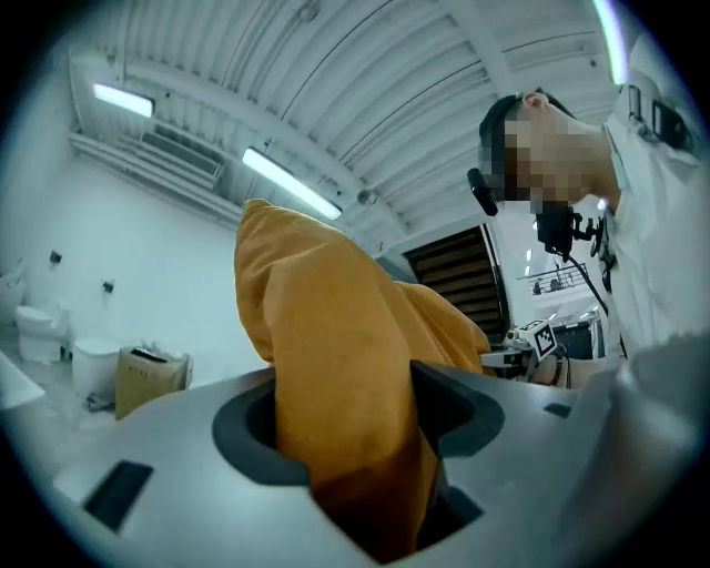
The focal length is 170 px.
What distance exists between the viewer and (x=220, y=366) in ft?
5.476

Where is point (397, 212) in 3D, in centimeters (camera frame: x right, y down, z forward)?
(54.8, -97.2, 218.1)

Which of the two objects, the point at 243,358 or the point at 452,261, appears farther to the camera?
the point at 452,261

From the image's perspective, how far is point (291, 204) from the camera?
2187 millimetres

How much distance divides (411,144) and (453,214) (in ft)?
3.299

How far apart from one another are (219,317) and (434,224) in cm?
312.8

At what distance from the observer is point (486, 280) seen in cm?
232.5

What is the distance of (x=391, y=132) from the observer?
1.231m

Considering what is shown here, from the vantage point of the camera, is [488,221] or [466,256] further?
[466,256]

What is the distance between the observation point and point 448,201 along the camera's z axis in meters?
1.857

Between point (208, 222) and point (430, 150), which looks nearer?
point (430, 150)

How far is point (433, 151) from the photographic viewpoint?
1.325 meters

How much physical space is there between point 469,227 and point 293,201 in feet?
7.916

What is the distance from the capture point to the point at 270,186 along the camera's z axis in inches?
74.47

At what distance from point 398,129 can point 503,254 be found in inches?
67.60

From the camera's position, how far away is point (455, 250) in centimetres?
240.9

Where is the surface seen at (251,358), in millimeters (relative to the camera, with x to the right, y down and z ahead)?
(-1490, 1068, 1985)
